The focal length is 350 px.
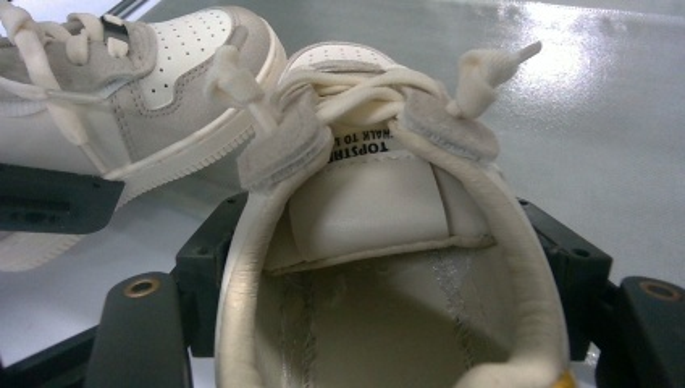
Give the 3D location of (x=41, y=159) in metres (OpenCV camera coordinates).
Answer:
(-0.113, -0.013, 0.131)

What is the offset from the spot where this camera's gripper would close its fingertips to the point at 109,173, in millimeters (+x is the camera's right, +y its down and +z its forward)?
(-106, -15, 34)

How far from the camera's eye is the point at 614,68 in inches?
8.48

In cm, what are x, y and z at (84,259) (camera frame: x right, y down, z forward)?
(-13.6, 3.5, 18.4)

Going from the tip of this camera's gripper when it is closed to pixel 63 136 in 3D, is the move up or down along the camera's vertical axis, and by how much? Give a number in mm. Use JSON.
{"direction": "up", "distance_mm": 28}

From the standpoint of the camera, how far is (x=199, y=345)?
7.0 centimetres

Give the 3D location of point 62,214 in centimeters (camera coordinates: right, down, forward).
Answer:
(-11.3, 0.8, 14.1)

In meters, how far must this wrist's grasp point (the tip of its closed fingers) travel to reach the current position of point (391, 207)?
0.039

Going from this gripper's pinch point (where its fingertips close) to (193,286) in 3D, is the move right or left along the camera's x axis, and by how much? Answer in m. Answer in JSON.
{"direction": "left", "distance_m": 0.038}

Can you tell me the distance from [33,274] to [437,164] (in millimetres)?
217

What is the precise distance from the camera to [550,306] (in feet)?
0.205

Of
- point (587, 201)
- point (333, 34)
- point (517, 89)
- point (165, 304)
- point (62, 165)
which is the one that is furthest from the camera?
point (333, 34)

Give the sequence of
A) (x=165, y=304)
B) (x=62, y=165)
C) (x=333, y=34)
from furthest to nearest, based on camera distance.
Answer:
(x=333, y=34) > (x=62, y=165) > (x=165, y=304)

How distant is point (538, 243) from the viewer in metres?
0.069

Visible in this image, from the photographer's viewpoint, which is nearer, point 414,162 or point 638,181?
point 414,162

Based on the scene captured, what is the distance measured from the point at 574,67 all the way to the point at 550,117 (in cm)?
4.9

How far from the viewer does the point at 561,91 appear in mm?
210

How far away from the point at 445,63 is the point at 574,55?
8.2 cm

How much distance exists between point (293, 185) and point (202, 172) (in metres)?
0.153

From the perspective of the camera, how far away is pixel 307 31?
0.891 feet

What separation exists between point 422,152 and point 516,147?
0.142 metres

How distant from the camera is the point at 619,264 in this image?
0.153 m

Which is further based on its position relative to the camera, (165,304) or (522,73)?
(522,73)

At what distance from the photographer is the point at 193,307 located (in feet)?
0.227

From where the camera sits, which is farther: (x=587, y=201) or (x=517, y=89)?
(x=517, y=89)

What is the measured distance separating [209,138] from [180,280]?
0.104 m

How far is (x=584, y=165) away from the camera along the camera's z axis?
181mm
